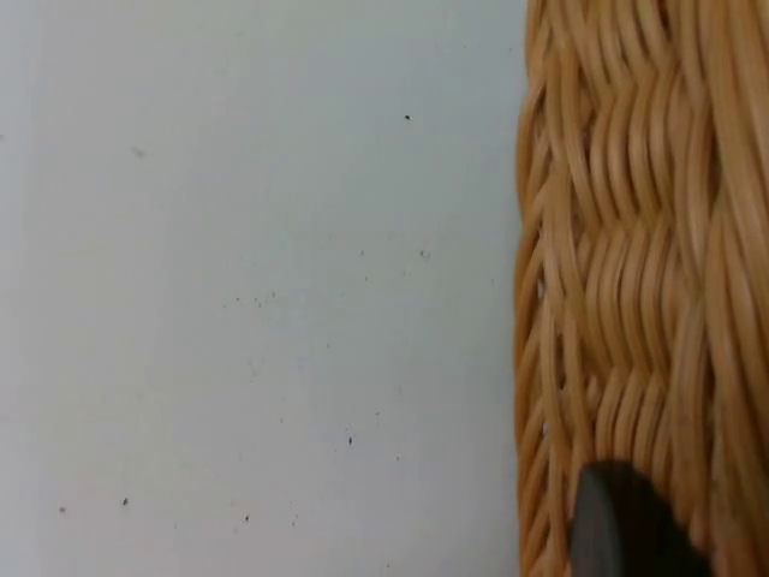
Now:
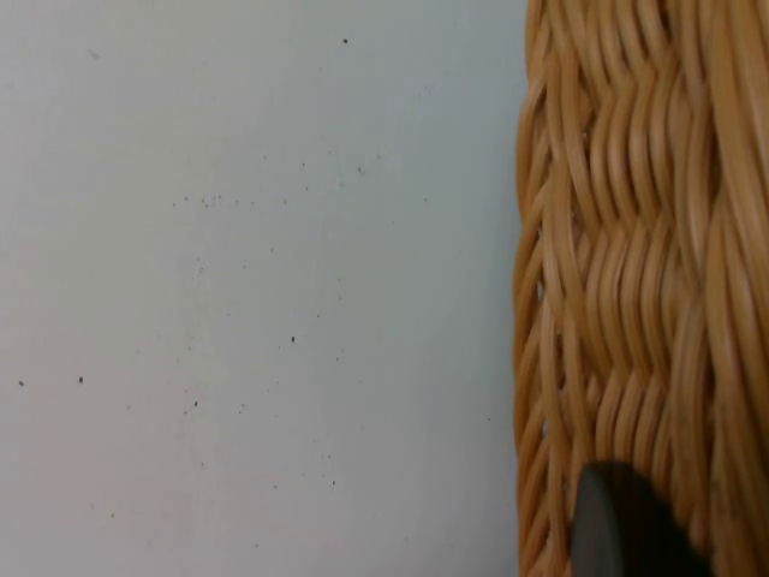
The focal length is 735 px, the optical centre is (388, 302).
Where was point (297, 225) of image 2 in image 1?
[362, 327]
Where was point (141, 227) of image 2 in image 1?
[197, 342]
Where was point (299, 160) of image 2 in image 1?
[365, 256]
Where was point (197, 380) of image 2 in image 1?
[255, 505]
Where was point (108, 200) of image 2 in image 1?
[164, 315]
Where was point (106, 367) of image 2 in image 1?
[158, 498]
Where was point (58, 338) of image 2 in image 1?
[108, 471]
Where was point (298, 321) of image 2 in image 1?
[363, 432]
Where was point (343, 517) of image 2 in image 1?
out of view
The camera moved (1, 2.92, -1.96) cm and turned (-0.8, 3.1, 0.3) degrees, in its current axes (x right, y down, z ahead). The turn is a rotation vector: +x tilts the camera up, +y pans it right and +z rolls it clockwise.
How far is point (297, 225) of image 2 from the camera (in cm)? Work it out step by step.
Same point in image 1: (362, 327)
Lens distortion: small
Corrected for the turn = (362, 327) rotated by (0.8, -3.1, -0.3) degrees = (322, 317)
Disparity in y = 317 − 225 = 92 px
Pixels from centre = 317 − 302 = 15 px
Depth = (focal length × move down − pixels from centre × move ahead) / disparity = (735 × 2.92 − 15 × (-1.96)) / 92 = (2146.2 − (-29.4)) / 92 = 2175.6 / 92 = 23.6 cm
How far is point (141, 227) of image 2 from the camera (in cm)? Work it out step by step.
Same point in image 1: (197, 342)
Lens distortion: small
Corrected for the turn = (197, 342) rotated by (0.8, -3.1, -0.3) degrees = (154, 333)
Disparity in y = 333 − 227 = 106 px
Pixels from centre = 333 − 302 = 31 px
Depth = (focal length × move down − pixels from centre × move ahead) / disparity = (735 × 2.92 − 31 × (-1.96)) / 106 = (2146.2 − (-60.76)) / 106 = 2206.96 / 106 = 20.8 cm
